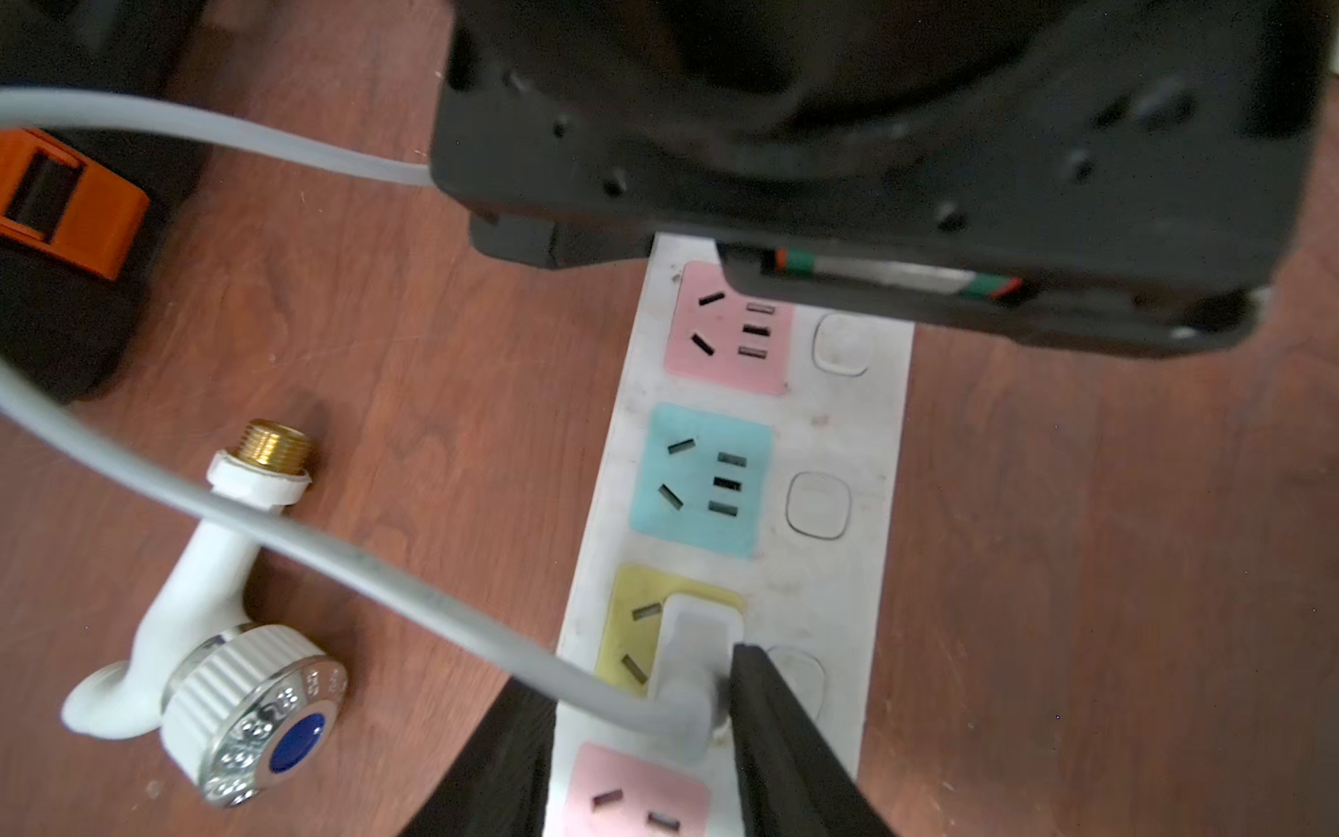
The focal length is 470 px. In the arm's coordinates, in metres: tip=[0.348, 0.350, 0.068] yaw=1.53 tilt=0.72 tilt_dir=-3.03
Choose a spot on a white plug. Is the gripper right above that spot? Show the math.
White plug: at (700, 639)
Going straight down, the gripper lands at: (663, 670)
Offset right in the image ≈ 0.008 m
Offset up in the image ≈ 0.005 m
Image right, in the arm's axes = (cos(yaw), sin(yaw)) = (cos(1.53), sin(1.53)) = (0.041, 0.999)
Image up, in the arm's axes = (-sin(yaw), cos(yaw)) = (-0.999, 0.041)
Move = offset right × image right + offset up × image up = 0.008 × (0.041, 0.999) + 0.005 × (-0.999, 0.041) = (-0.005, 0.008) m
Goal = tip + move = (0.348, 0.350) + (-0.005, 0.008) = (0.343, 0.358) m
Length of the move = √((-0.005)² + 0.008²) = 0.009 m
Lined up (within 0.02 m)? 0.009 < 0.02, so yes
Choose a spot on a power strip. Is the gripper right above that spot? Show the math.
Power strip: at (834, 436)
Going straight down, the gripper lands at: (663, 670)
Offset right in the image ≈ 0.043 m
Offset up in the image ≈ 0.052 m
Image right, in the arm's axes = (cos(yaw), sin(yaw)) = (cos(1.53), sin(1.53)) = (0.041, 0.999)
Image up, in the arm's axes = (-sin(yaw), cos(yaw)) = (-0.999, 0.041)
Move = offset right × image right + offset up × image up = 0.043 × (0.041, 0.999) + 0.052 × (-0.999, 0.041) = (-0.050, 0.045) m
Goal = tip + move = (0.348, 0.350) + (-0.050, 0.045) = (0.298, 0.395) m
Length of the move = √((-0.050)² + 0.045²) = 0.067 m
Lined up (within 0.02 m)? 0.067 ≥ 0.02, so no
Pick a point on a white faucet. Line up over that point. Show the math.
White faucet: at (210, 616)
Going straight down, the gripper lands at: (663, 670)
Offset right in the image ≈ -0.146 m
Offset up in the image ≈ 0.002 m
Image right, in the arm's axes = (cos(yaw), sin(yaw)) = (cos(1.53), sin(1.53)) = (0.041, 0.999)
Image up, in the arm's axes = (-sin(yaw), cos(yaw)) = (-0.999, 0.041)
Move = offset right × image right + offset up × image up = -0.146 × (0.041, 0.999) + 0.002 × (-0.999, 0.041) = (-0.008, -0.146) m
Goal = tip + move = (0.348, 0.350) + (-0.008, -0.146) = (0.340, 0.204) m
Length of the move = √((-0.008)² + (-0.146)²) = 0.146 m
Already lined up (within 0.02 m)? 0.146 ≥ 0.02, so no
